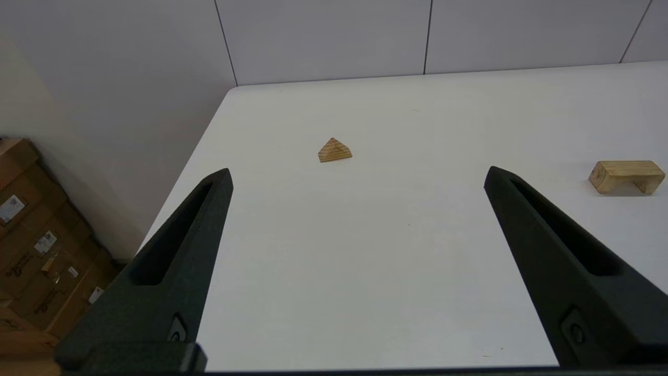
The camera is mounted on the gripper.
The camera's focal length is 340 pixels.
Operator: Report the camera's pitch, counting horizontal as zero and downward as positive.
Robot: 41°
